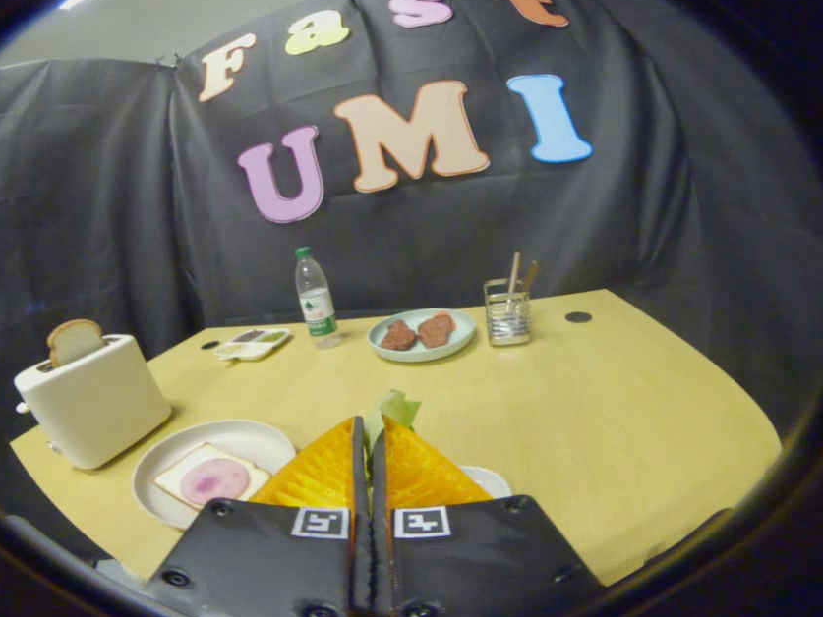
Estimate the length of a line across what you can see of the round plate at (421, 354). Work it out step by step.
True span ≈ 21.2 cm
Edge pixels: (369, 342), (474, 328)
Span in the image = √((474 − 369)² + (342 − 328)²) = 106 px
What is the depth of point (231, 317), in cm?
113.2
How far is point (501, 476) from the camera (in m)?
0.25
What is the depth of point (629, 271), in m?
0.68
